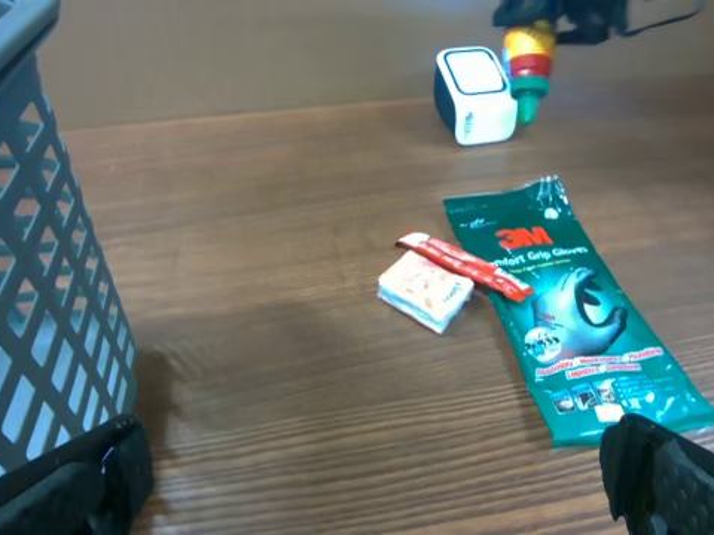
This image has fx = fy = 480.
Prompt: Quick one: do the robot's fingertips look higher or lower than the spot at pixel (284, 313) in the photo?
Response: lower

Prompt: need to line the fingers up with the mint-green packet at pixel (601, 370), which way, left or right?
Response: right

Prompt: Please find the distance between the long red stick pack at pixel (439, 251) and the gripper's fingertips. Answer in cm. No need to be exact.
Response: 40

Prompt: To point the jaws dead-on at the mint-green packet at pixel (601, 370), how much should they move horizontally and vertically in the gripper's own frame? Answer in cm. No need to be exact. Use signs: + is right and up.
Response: 18, -17

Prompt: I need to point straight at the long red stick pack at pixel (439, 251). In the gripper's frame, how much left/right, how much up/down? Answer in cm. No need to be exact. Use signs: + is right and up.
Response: 5, -13

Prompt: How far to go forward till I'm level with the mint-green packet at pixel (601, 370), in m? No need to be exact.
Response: 0.24

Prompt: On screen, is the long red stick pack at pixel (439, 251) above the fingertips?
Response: yes

